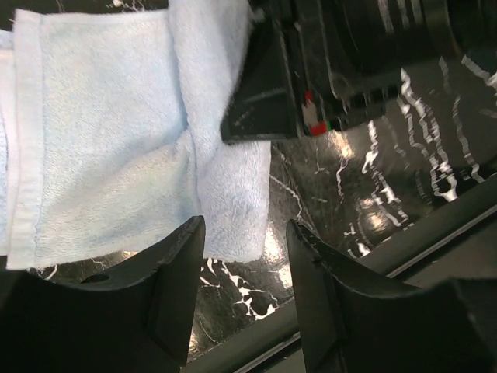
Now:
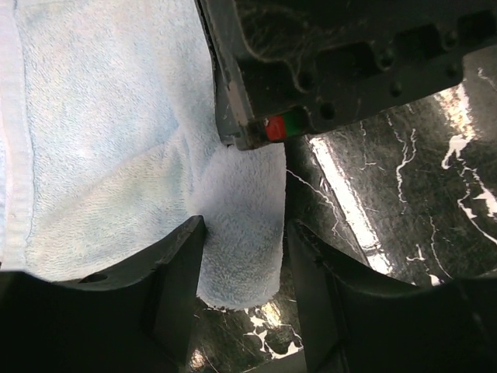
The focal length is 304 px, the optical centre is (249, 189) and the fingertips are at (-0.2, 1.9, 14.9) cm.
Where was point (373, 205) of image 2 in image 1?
[323, 197]
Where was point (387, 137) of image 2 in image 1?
[331, 152]
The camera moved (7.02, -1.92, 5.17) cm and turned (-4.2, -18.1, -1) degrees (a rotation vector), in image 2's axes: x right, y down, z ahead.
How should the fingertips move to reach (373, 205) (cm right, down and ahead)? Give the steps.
Same point in image 1: (323, 197)
Lens distortion: small
With the camera's turn undone = (323, 197) rotated by (4.2, 18.1, 1) degrees = (437, 176)
Disparity in x = 437 − 373 = 64 px
Pixels from centre = 437 − 249 = 188 px
Depth = (focal length × move right − pixels from centre × move ahead) ÷ disparity = (304 × 7.02 − 188 × 5.17) ÷ 64 = (2134.08 − 971.96) ÷ 64 = 1162.12 ÷ 64 = 18.2 cm
Right of the camera = (x − centre x) × depth ÷ focal length = (373 − 249) × 18.2 ÷ 304 = 7.4 cm
Down from the camera = (y − centre y) × depth ÷ focal length = (205 − 189) × 18.2 ÷ 304 = 1.0 cm
Offset = (right, down, depth) − fingertips = (7.4, 1.0, 18.2) − (-0.2, 1.9, 14.9) = (7.6, -0.9, 3.3) cm
Would the fingertips close on that exact spot? no
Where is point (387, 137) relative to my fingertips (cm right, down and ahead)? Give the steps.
Same point in image 1: (331, 152)
Lens distortion: small
With the camera's turn undone = (331, 152) rotated by (4.2, 18.1, 1) degrees = (451, 124)
Disparity in x = 451 − 387 = 64 px
Pixels from centre = 451 − 249 = 202 px
Depth = (focal length × move right − pixels from centre × move ahead) ÷ disparity = (304 × 7.02 − 202 × 5.17) ÷ 64 = (2134.08 − 1044.34) ÷ 64 = 1089.74 ÷ 64 = 17.0 cm
Right of the camera = (x − centre x) × depth ÷ focal length = (387 − 249) × 17.0 ÷ 304 = 7.7 cm
Down from the camera = (y − centre y) × depth ÷ focal length = (137 − 189) × 17.0 ÷ 304 = -2.9 cm
Offset = (right, down, depth) − fingertips = (7.7, -2.9, 17.0) − (-0.2, 1.9, 14.9) = (7.9, -4.8, 2.1) cm
Would the fingertips close on that exact spot? no
